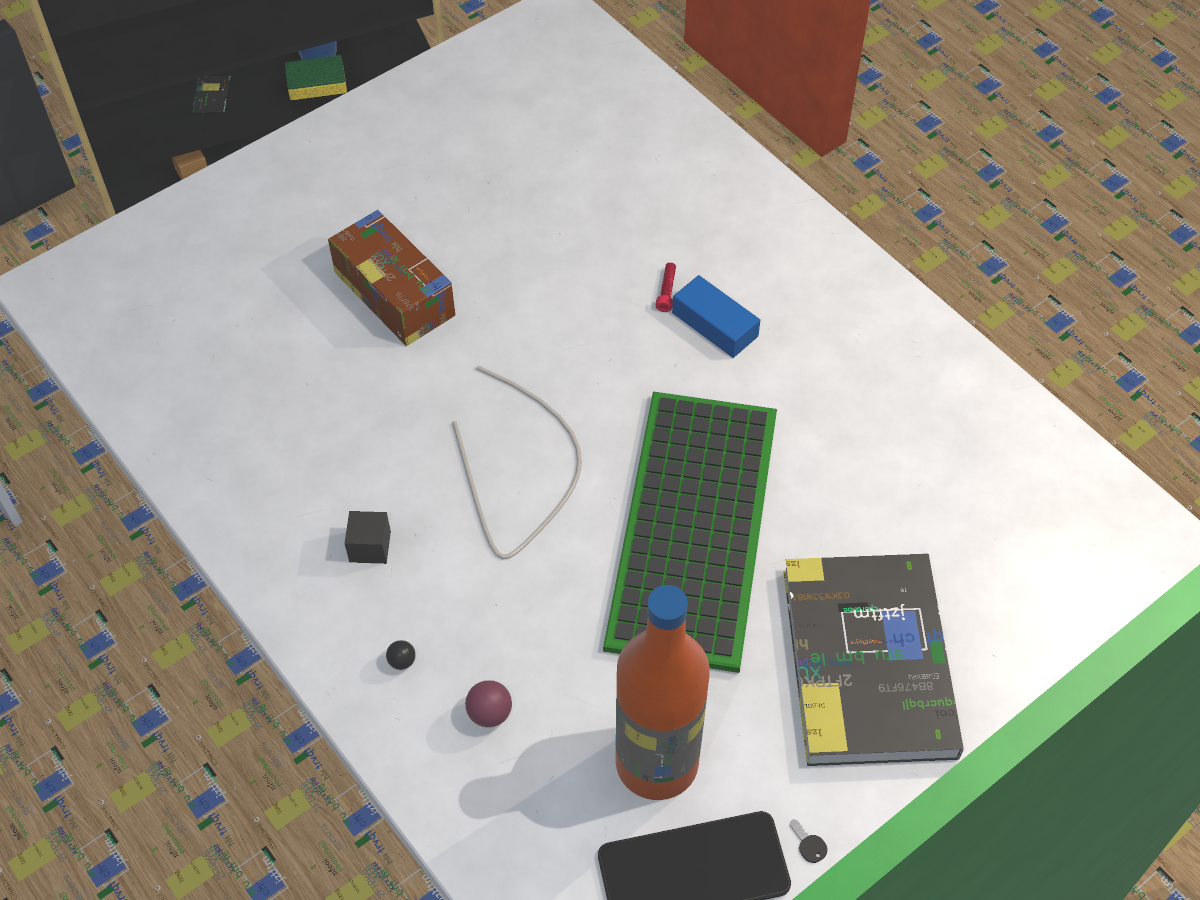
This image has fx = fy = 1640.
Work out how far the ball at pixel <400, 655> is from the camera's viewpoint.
5.0 feet
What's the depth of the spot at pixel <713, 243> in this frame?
6.0 feet
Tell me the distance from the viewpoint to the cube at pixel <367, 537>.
5.2 feet
